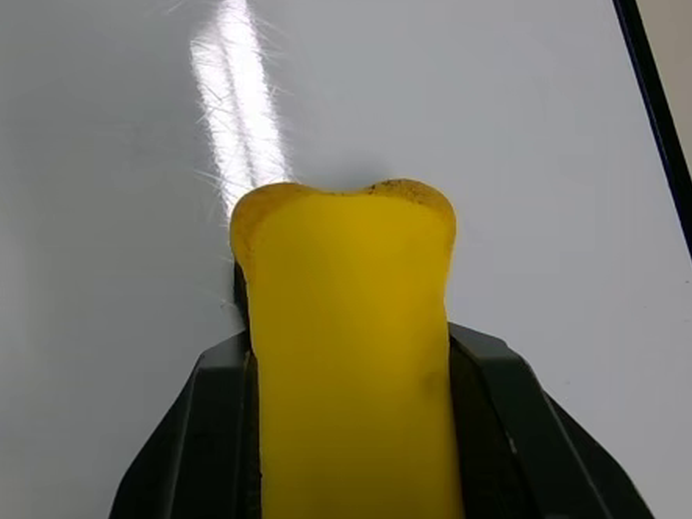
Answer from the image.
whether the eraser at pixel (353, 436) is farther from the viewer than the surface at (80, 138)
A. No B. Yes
A
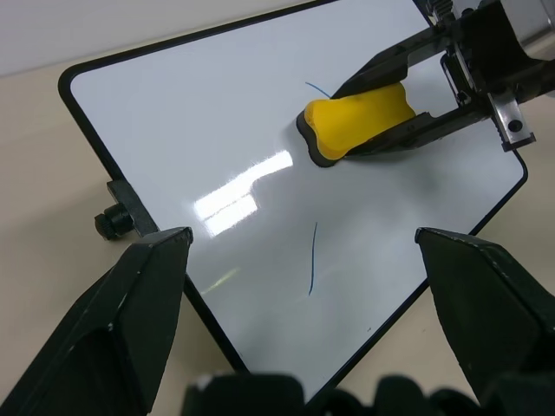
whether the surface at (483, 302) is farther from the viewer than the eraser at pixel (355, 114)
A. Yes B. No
B
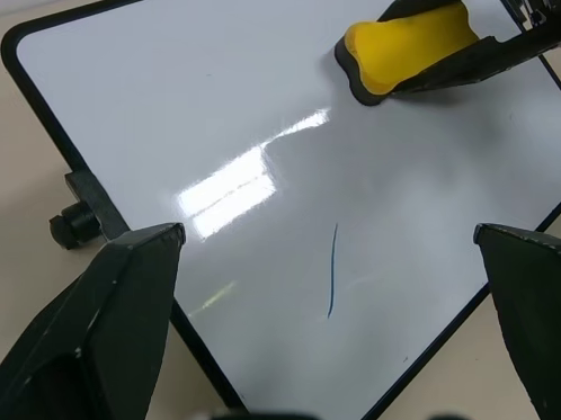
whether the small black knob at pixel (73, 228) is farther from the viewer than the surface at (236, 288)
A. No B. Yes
A
